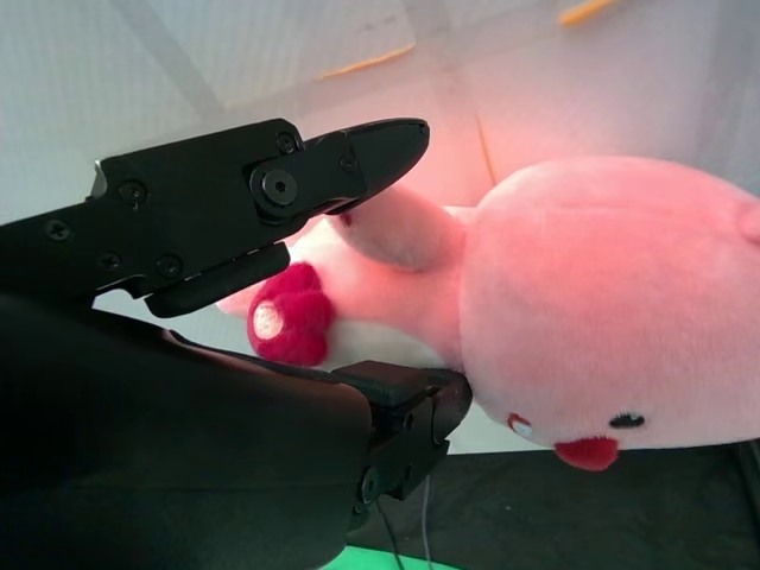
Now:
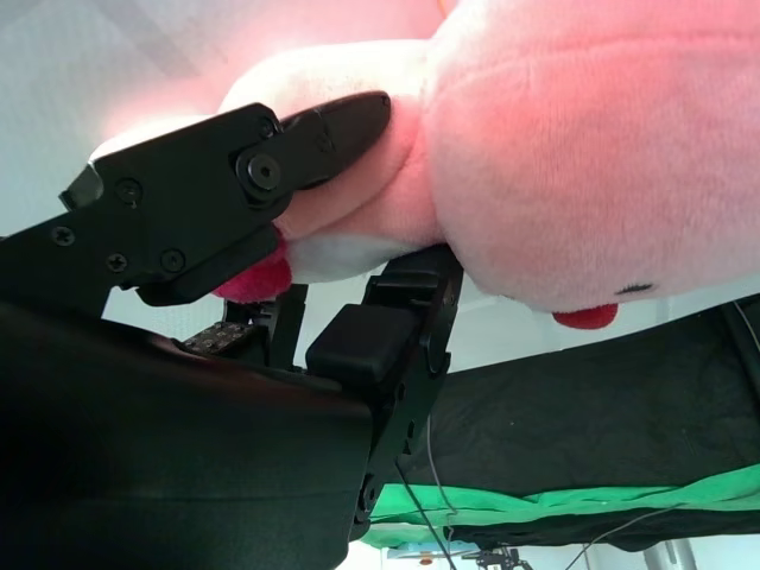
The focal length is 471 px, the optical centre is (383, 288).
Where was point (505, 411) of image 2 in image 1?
[502, 493]
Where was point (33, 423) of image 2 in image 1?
on the gripper
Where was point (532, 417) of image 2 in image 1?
[529, 504]
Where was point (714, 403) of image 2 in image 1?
[712, 518]
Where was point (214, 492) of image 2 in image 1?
on the gripper
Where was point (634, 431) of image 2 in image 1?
[630, 535]
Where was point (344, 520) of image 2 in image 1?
on the gripper
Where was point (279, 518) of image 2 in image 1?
on the gripper
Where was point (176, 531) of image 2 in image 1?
on the gripper
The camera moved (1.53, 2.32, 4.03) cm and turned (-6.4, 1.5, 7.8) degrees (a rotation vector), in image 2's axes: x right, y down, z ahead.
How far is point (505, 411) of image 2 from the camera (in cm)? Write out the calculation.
Same point in image 1: (502, 493)
Lens distortion: small
Corrected for the turn = (502, 493) rotated by (6.4, -1.5, -7.8) degrees = (507, 416)
Parallax in y = 416 - 411 = 5 px, too small to triangulate
Estimated depth: about 83.0 cm
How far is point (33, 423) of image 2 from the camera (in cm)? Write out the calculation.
Same point in image 1: it moves with the camera, so can't triangulate
Estimated depth: about 4.9 cm
